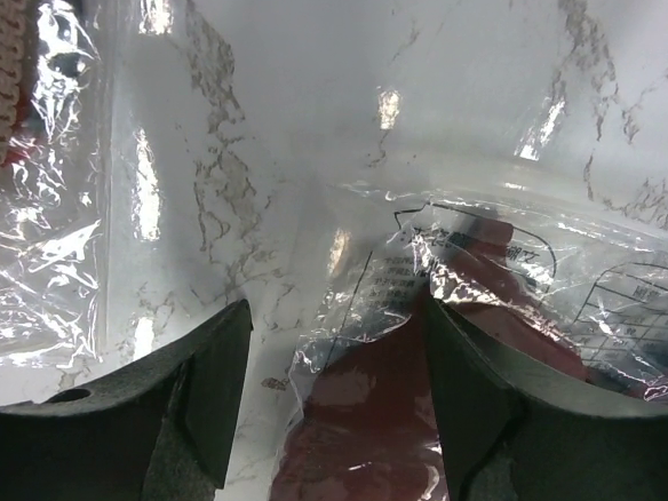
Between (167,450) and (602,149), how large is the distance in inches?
5.77

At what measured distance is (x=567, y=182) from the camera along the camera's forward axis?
145 millimetres

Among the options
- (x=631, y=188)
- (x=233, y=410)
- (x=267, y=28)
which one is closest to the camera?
(x=267, y=28)

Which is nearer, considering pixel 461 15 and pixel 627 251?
pixel 461 15

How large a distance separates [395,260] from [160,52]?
0.090 metres

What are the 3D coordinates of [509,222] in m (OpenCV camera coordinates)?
(0.059, -0.009, 0.150)

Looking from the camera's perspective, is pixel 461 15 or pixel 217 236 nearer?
pixel 461 15

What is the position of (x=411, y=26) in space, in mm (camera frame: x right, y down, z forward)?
(19, -56, 111)

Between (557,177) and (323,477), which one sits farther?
(323,477)

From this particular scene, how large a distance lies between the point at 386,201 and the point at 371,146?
1.9 centimetres

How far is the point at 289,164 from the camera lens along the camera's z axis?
0.126m

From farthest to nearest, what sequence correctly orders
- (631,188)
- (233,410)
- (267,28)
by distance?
(631,188)
(233,410)
(267,28)

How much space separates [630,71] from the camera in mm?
127

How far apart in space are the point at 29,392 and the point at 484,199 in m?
0.169

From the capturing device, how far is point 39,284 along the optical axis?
0.134 meters

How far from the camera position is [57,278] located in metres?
0.134

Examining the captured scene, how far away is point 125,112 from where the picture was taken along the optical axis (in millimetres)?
111

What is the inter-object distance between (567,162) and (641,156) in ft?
0.086

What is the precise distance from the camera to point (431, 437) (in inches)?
6.37

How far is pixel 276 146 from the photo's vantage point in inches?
4.83

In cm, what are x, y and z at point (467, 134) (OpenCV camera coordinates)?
(3.9, -3.4, 13.0)

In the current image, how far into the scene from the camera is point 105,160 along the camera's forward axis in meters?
0.117

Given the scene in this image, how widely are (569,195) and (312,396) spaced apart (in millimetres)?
114
